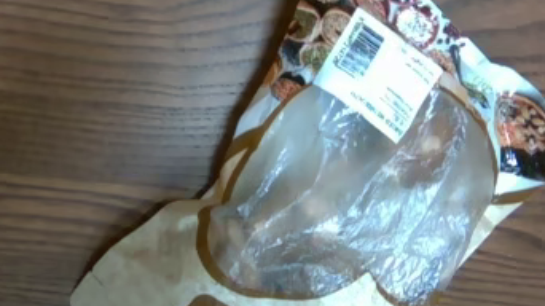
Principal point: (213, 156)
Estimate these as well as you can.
Operator: Roughly where is the white label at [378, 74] relative to the camera, in centimeters? Use x right, y down, z forward for the axes and give x, y, z.
Robot: (6.9, -3.4, 21.6)
